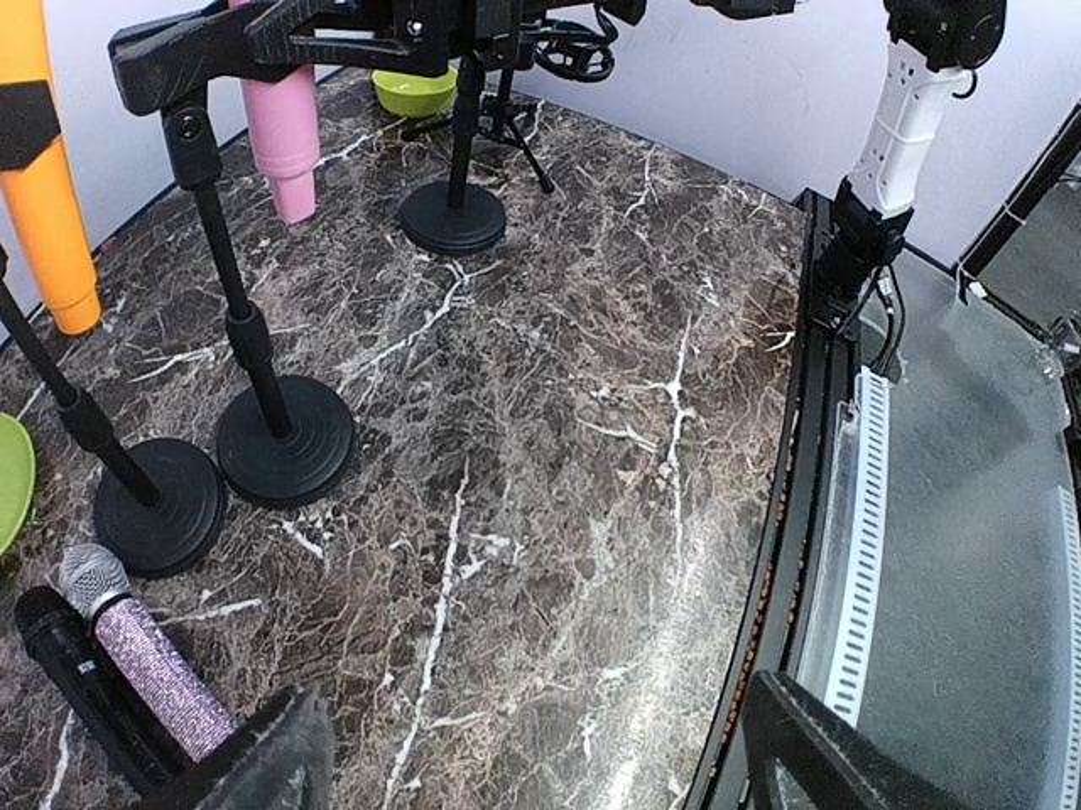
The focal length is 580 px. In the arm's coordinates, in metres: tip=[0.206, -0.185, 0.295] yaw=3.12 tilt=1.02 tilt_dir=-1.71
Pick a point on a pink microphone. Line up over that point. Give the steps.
Pink microphone: at (282, 117)
Where the gripper would land: (457, 740)
Offset right in the picture ~ -0.104 m
Offset up in the picture ~ 0.216 m
Picture right, in the arm's axes = (cos(yaw), sin(yaw)) = (cos(3.12), sin(3.12)) = (-1.000, 0.022)
Picture up, in the arm's axes = (-sin(yaw), cos(yaw)) = (-0.022, -1.000)
Move = offset right * picture right + offset up * picture up = -0.104 * (-1.000, 0.022) + 0.216 * (-0.022, -1.000) = (0.099, -0.218) m
Goal = tip + move = (0.206, -0.185) + (0.099, -0.218) = (0.305, -0.403) m
Length of the move = sqrt(0.099**2 + (-0.218)**2) = 0.239 m
Already lined up (within 0.02 m)? 0.239 >= 0.02, so no
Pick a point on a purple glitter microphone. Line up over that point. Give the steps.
Purple glitter microphone: at (95, 586)
Where the gripper would land: (457, 740)
Offset right in the picture ~ -0.242 m
Offset up in the picture ~ 0.061 m
Picture right, in the arm's axes = (cos(yaw), sin(yaw)) = (cos(3.12), sin(3.12)) = (-1.000, 0.022)
Picture up, in the arm's axes = (-sin(yaw), cos(yaw)) = (-0.022, -1.000)
Move = offset right * picture right + offset up * picture up = -0.242 * (-1.000, 0.022) + 0.061 * (-0.022, -1.000) = (0.241, -0.066) m
Goal = tip + move = (0.206, -0.185) + (0.241, -0.066) = (0.447, -0.251) m
Length of the move = sqrt(0.241**2 + (-0.066)**2) = 0.250 m
Already lined up (within 0.02 m)? 0.250 >= 0.02, so no
